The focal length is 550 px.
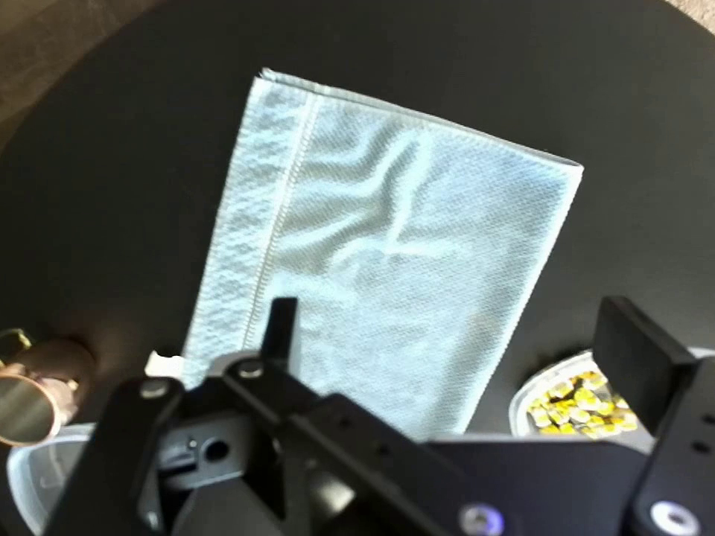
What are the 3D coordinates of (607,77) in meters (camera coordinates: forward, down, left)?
(0.516, -0.178, -0.233)

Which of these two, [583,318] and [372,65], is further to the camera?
[583,318]

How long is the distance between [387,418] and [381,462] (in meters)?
0.57

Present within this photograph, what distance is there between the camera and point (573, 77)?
0.52 m

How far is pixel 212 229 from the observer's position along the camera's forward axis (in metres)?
0.58

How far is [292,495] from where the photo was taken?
3.89 inches

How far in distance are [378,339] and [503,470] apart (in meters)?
0.51

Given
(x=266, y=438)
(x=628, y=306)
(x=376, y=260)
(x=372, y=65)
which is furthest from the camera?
(x=376, y=260)

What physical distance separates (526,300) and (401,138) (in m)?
0.22

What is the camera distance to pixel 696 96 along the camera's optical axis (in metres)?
0.52

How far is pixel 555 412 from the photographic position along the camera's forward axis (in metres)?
0.62

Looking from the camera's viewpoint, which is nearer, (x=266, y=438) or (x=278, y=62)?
(x=266, y=438)

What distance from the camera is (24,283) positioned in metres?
0.61

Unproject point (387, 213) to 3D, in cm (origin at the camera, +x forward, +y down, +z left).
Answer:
(56.1, -5.6, -3.1)

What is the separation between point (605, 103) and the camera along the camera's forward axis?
1.716ft

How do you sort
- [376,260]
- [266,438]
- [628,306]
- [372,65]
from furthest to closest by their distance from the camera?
[376,260] → [372,65] → [628,306] → [266,438]

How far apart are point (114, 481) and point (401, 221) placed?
0.49m

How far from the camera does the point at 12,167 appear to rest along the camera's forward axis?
0.57 metres

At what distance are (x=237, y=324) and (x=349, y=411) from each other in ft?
1.73

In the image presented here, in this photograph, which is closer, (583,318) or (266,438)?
(266,438)

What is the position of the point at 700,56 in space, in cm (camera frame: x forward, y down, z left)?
(50.8, -19.4, -31.4)

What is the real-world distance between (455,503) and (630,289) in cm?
57.8

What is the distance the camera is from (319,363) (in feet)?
2.02
